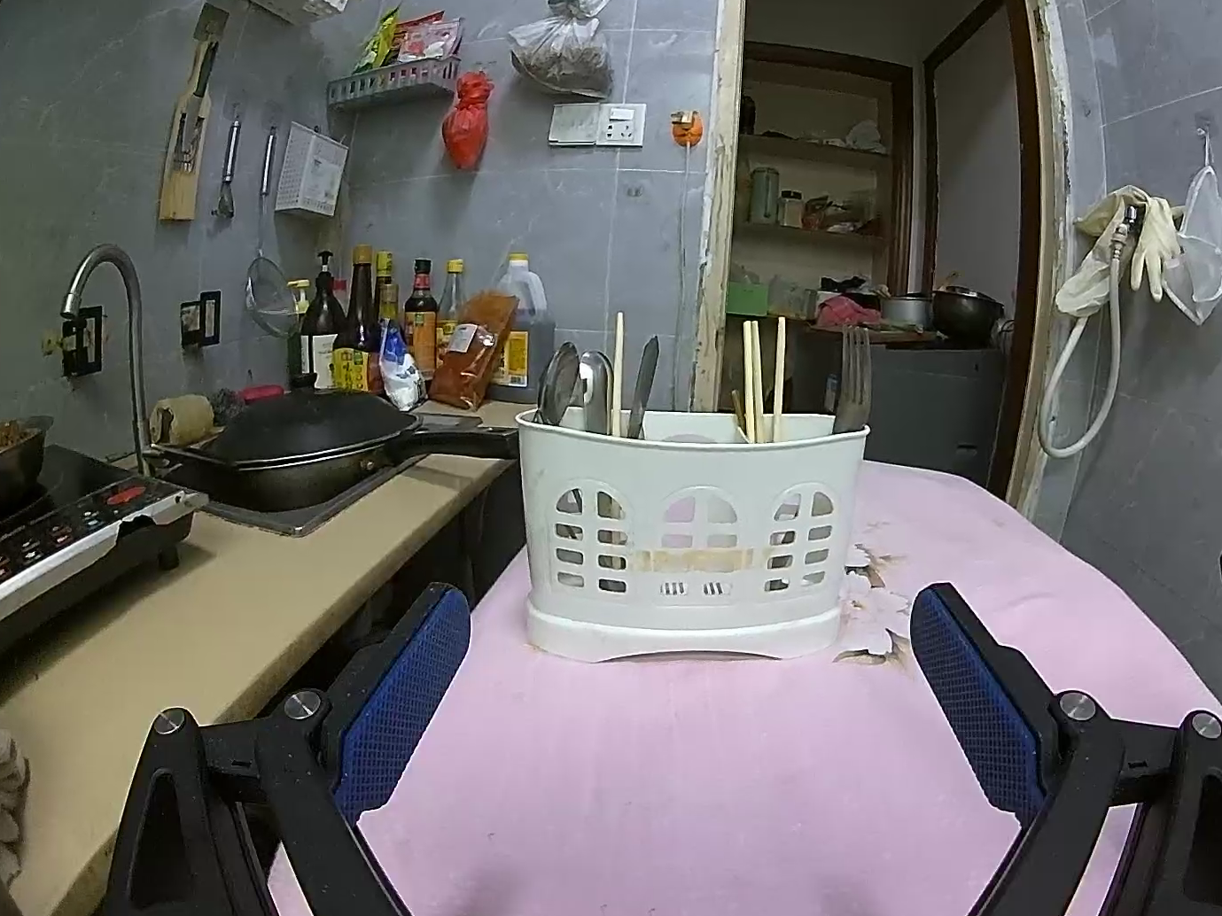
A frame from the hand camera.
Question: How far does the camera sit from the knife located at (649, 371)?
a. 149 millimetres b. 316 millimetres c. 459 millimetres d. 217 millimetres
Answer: b. 316 millimetres

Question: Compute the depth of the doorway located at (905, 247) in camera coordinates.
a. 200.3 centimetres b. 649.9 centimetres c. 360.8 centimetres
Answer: a. 200.3 centimetres

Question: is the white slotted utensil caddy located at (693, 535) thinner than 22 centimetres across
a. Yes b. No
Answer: a. Yes

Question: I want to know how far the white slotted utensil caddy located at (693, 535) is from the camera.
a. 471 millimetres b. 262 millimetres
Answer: b. 262 millimetres

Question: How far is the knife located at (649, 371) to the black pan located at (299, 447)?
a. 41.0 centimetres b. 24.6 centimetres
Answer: a. 41.0 centimetres

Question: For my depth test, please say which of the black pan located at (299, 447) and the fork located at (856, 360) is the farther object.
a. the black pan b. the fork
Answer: a. the black pan

